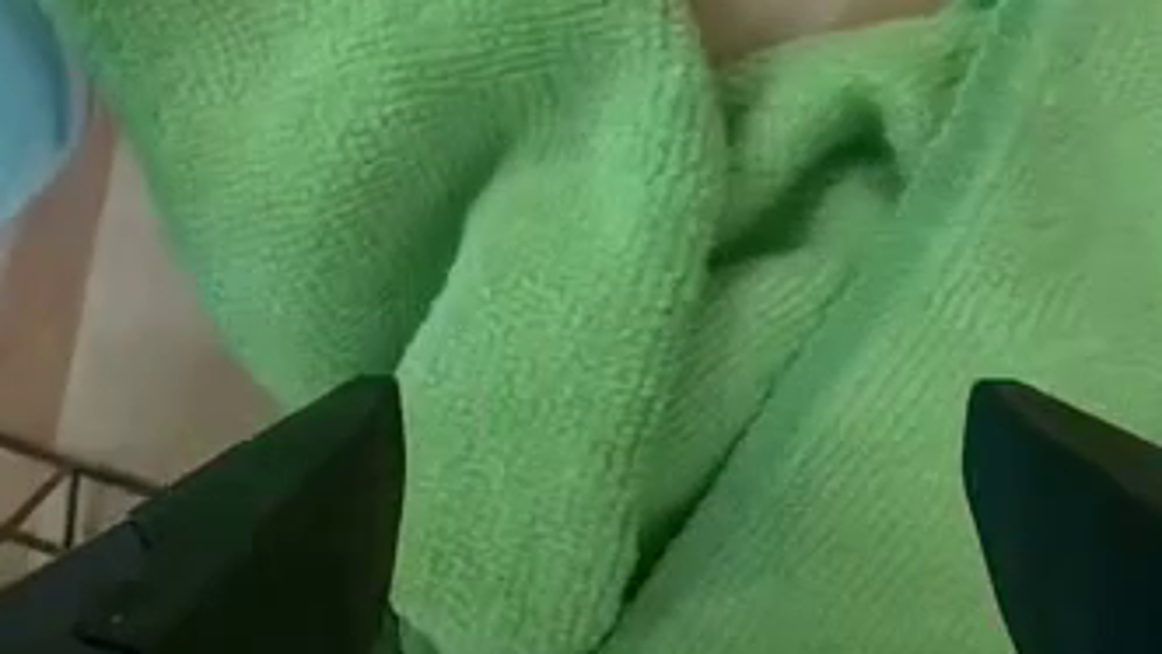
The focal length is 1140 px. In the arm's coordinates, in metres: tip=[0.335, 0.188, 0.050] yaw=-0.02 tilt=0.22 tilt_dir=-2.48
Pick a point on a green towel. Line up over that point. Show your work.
Green towel: at (694, 271)
Where the gripper would land: (722, 299)
Error right in the image ≈ -0.003 m
Error up in the image ≈ 0.004 m
Image right, in the arm's axes = (cos(yaw), sin(yaw)) = (cos(-0.02), sin(-0.02)) = (1.000, -0.020)
Image up, in the arm's axes = (-sin(yaw), cos(yaw)) = (0.020, 1.000)
Move = error right × image right + error up × image up = -0.003 × (1.000, -0.020) + 0.004 × (0.020, 1.000) = (-0.003, 0.004) m
Goal = tip + move = (0.335, 0.188) + (-0.003, 0.004) = (0.332, 0.192) m
Distance to move = √((-0.003)² + 0.004²) = 0.005 m
Lined up before moving (within 0.02 m)? 0.005 < 0.02, so yes
